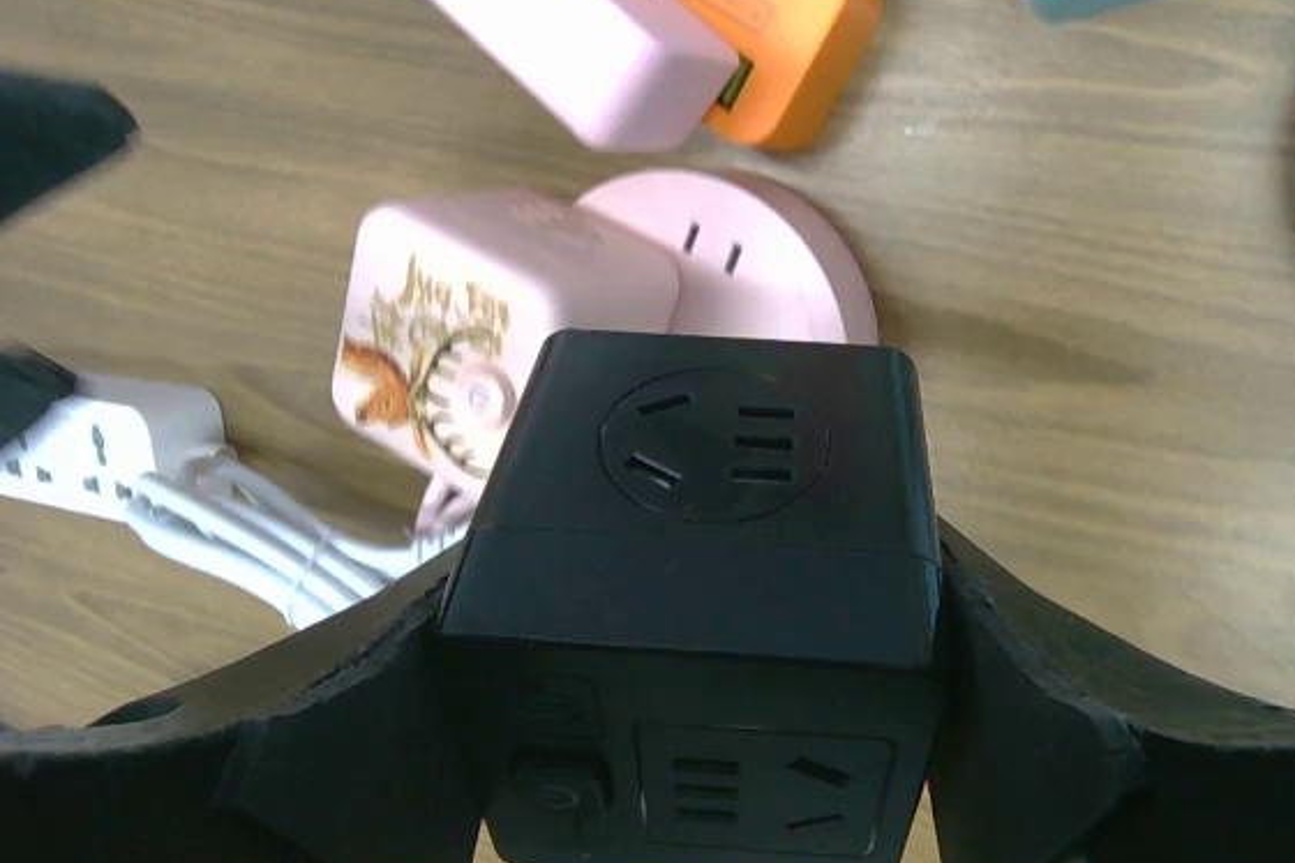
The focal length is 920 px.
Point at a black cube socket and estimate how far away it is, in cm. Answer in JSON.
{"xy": [695, 693], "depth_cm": 10.3}
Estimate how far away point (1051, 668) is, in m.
0.084
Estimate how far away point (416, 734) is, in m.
0.102
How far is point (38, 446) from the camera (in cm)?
36.7
